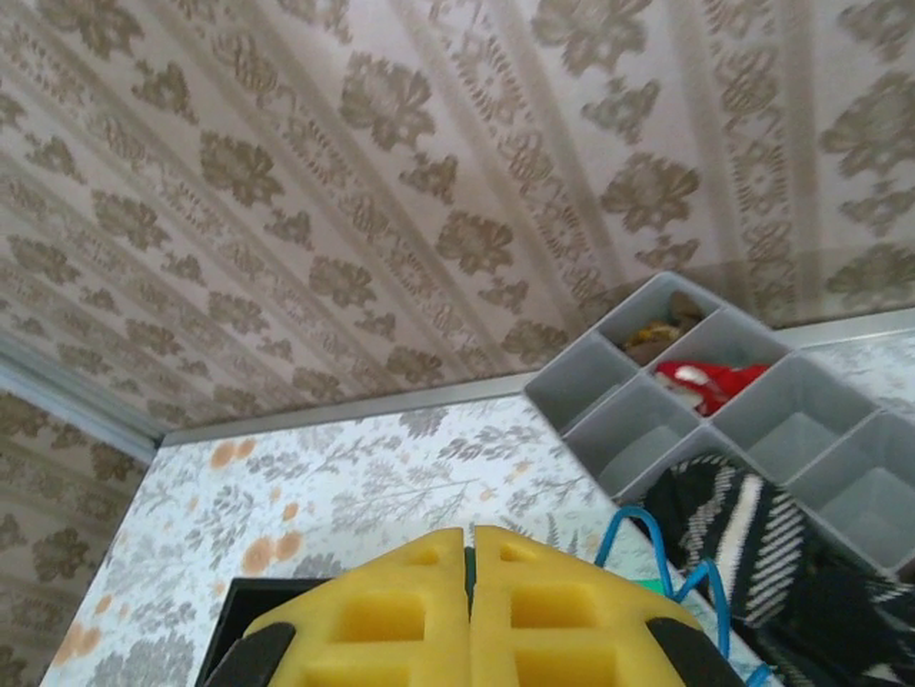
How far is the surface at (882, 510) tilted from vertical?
82°.
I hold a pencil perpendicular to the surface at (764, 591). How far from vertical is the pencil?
17°.
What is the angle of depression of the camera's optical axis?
42°.
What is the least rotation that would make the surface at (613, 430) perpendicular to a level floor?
3°.
